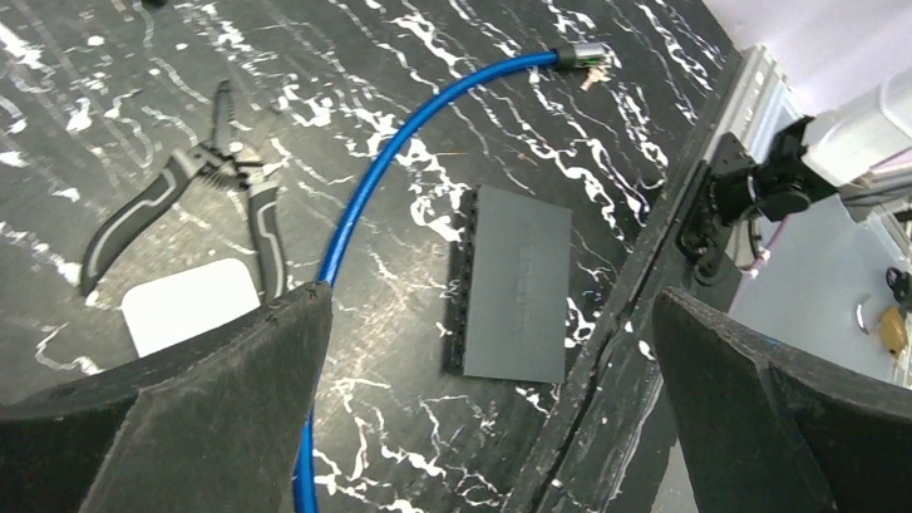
Query: Would you disagree or agree that, from the camera's view, the white card at (185, 304) is not on the gripper's right?
(A) agree (B) disagree
Result: (A)
Query: Suppose two copies of the white card at (185, 304) slid sideways at the same speed in opposite directions. Which way, right or left, is the one that exits the photo last going?
(A) right (B) left
Result: (A)
